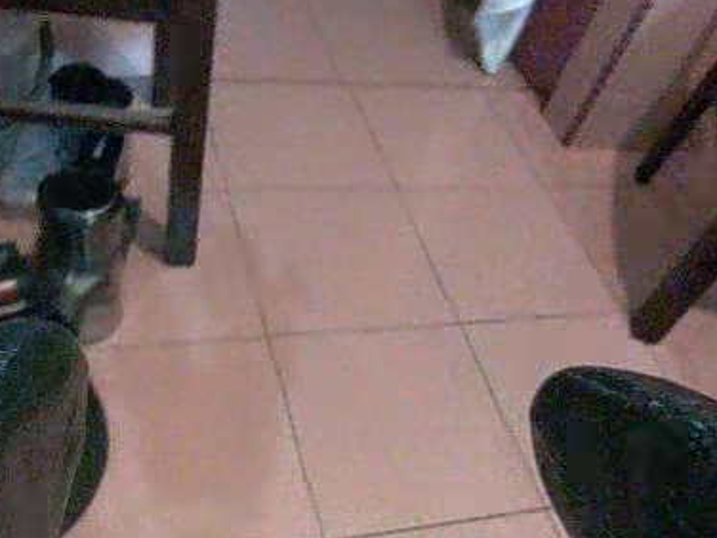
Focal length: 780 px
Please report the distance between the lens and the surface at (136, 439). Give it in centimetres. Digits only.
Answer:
83.1
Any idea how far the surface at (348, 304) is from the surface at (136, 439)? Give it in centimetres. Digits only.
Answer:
33.8
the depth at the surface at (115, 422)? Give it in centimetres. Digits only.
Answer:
83.6
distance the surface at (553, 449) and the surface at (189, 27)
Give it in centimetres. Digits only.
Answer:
72.9
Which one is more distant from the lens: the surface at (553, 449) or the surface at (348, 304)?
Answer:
surface at (348, 304)
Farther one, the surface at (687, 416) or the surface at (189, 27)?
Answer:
surface at (189, 27)
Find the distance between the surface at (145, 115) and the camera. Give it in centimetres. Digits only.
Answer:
84.8
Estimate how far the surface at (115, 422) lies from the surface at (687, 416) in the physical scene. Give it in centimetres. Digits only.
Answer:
83.1
